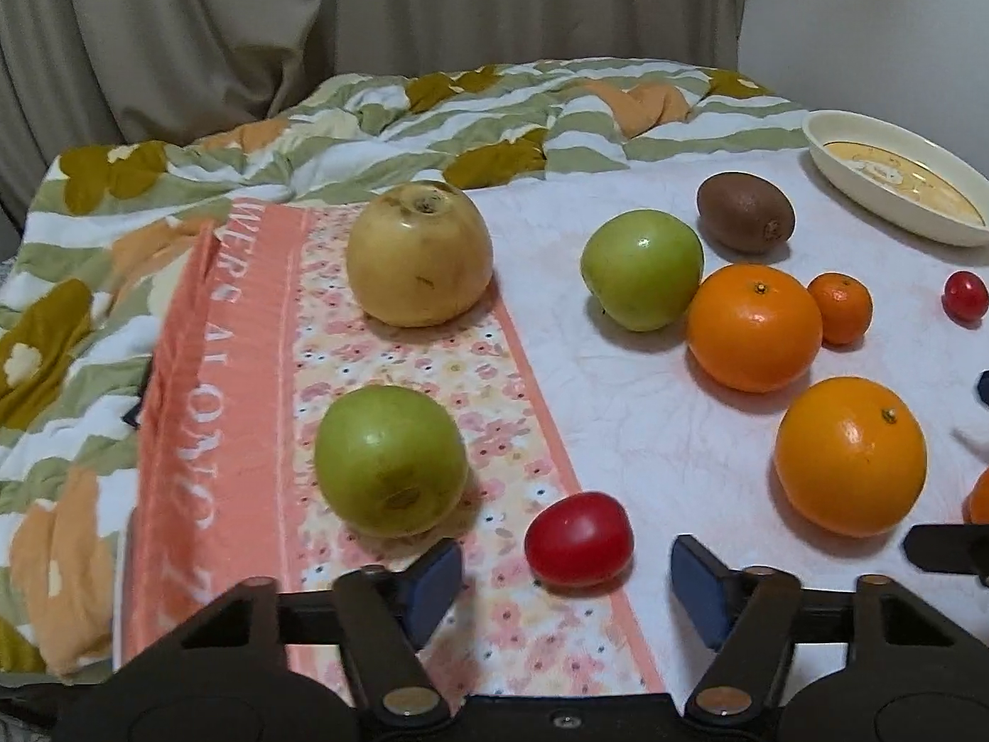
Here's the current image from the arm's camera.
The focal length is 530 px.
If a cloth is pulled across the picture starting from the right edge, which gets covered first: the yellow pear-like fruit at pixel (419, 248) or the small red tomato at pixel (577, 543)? the small red tomato
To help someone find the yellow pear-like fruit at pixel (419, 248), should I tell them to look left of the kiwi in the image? yes
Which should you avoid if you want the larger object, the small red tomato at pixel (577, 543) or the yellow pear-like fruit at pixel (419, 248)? the small red tomato
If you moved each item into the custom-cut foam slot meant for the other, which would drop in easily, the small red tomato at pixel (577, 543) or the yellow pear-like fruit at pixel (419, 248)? the small red tomato
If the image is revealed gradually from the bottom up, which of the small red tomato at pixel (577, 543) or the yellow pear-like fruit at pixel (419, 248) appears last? the yellow pear-like fruit
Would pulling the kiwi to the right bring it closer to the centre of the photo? no
